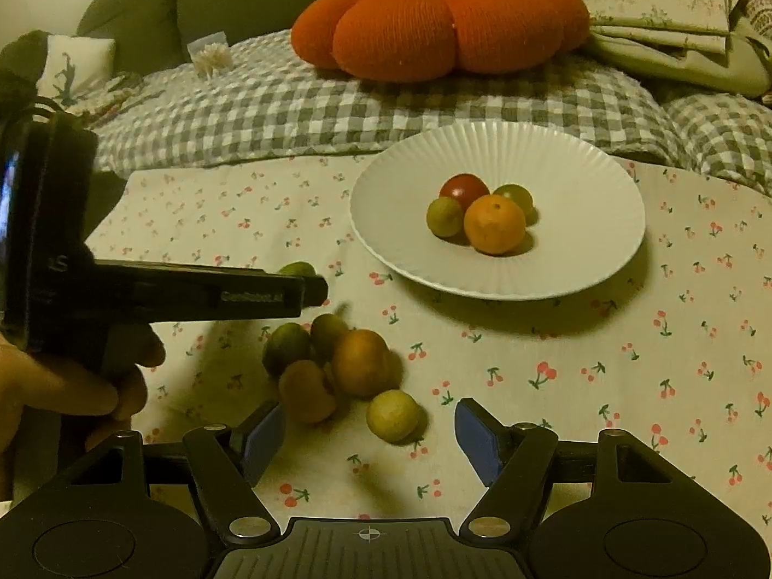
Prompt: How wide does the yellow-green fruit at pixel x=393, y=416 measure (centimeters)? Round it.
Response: 3 cm wide.

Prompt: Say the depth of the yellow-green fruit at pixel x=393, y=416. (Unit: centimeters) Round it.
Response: Roughly 20 cm.

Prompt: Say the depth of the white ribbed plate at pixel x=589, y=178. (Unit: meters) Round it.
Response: Close to 0.28 m.

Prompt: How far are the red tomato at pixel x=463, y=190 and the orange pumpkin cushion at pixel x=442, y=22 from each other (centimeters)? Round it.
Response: Around 19 cm.

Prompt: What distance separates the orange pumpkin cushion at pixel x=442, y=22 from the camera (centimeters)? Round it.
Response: Around 31 cm.

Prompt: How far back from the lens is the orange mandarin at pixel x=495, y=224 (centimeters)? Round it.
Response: Estimated at 25 cm.

